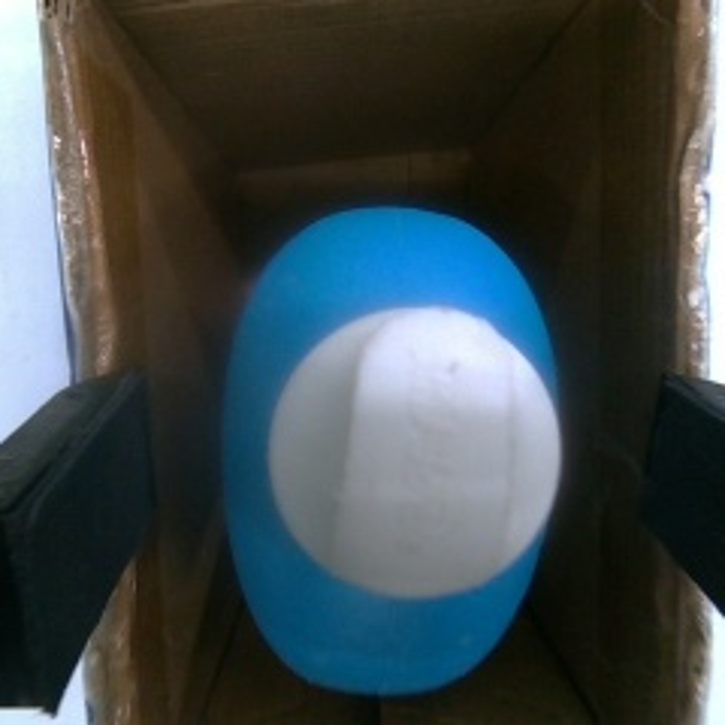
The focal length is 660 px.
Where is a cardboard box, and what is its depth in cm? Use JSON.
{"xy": [255, 113], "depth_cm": 17.9}
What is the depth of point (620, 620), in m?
0.125
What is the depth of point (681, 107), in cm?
10.0
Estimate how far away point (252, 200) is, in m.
0.256
